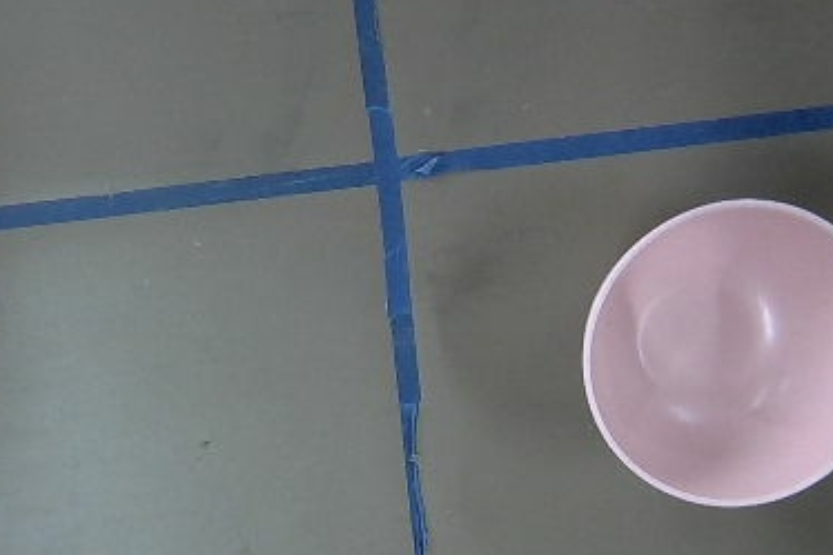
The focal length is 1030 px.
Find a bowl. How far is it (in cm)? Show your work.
Position in the image: (738, 339)
Opposite edges: (739, 199), (739, 504)
Size in pixels = 504 − 199 = 305 px
Physical size ≈ 11.9 cm
Distance = focal length × physical size / size in pixels = 1030 × 11.9 / 305 = 40.2 cm
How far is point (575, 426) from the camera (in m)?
0.46
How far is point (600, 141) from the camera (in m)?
0.44
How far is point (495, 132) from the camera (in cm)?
43.5
